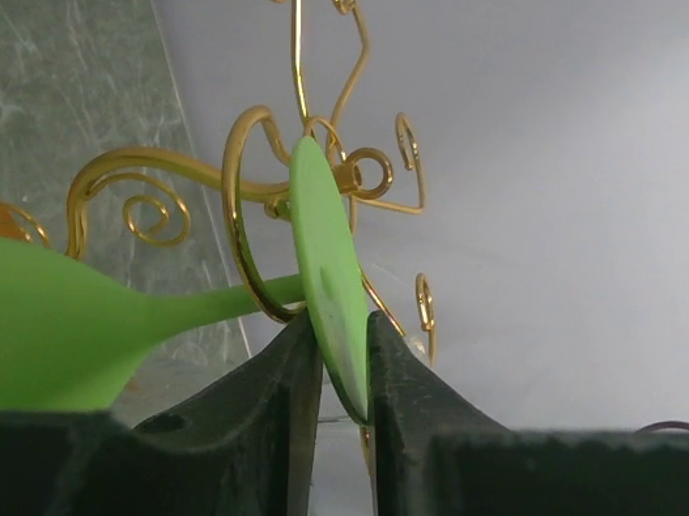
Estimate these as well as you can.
Checking the spot at [404, 413] against the spot at [636, 414], the farther from the camera turns out to be the spot at [636, 414].
In camera coordinates, the spot at [568, 322] has a depth of 693 millimetres.
As the crow flies, the spot at [568, 322] to the spot at [404, 413] is 675 millimetres.
Relative to the camera, the spot at [32, 175] sits at a depth of 484 millimetres.
Of the spot at [651, 426] and the spot at [574, 3], the one sitting further away is the spot at [651, 426].
The camera sees the spot at [639, 419] at a depth of 702 millimetres.
The distance of the spot at [636, 414] from the spot at [651, 426] is about 24 millimetres.
distance from the spot at [639, 419] to the spot at [32, 175] is roughly 730 millimetres
